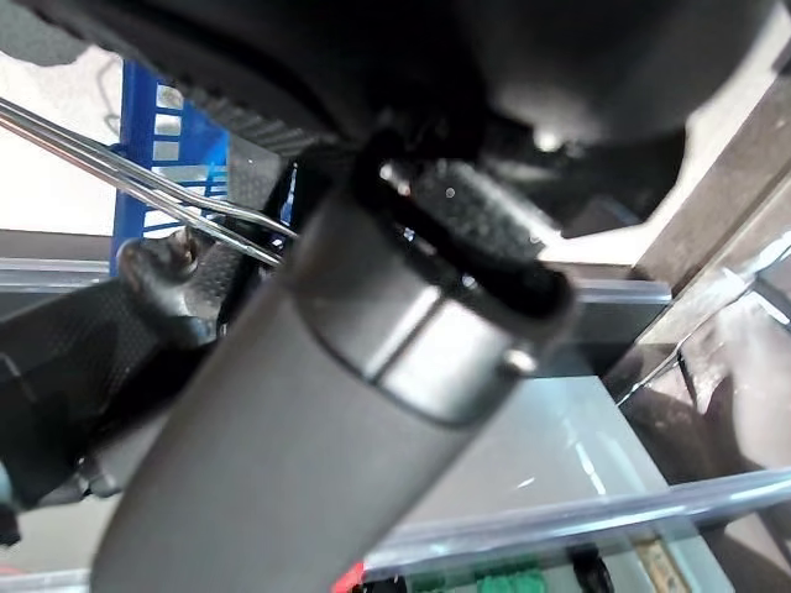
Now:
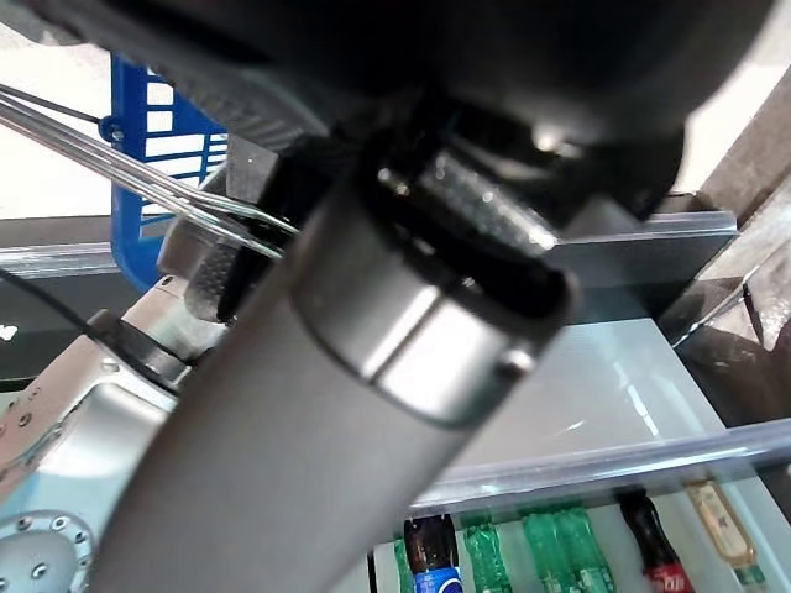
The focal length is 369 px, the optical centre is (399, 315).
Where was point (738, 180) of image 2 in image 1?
[671, 256]
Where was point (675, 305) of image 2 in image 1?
[618, 366]
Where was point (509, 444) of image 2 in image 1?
[464, 500]
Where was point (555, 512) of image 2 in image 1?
[510, 573]
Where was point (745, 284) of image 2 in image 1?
[679, 350]
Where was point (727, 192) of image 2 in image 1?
[661, 266]
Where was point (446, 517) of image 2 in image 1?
[400, 579]
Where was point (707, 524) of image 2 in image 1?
[657, 586]
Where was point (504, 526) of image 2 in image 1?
[458, 590]
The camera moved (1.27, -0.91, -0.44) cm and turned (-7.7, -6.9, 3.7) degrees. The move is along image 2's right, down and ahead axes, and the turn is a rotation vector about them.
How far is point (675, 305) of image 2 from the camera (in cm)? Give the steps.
Match in image 1: (618, 366)
Lens distortion: small
With the camera's turn undone = (618, 366) rotated by (7.7, 6.9, -3.7) degrees = (683, 301)
Disparity in x = 683 − 675 = 8 px, too small to triangulate
Depth ≈ 90.2 cm
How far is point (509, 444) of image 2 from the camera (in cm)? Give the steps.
Match in image 1: (464, 500)
Lens distortion: small
With the camera's turn undone = (464, 500) rotated by (7.7, 6.9, -3.7) degrees = (516, 440)
Disparity in x = 516 − 509 = 7 px, too small to triangulate
Depth ≈ 74.4 cm
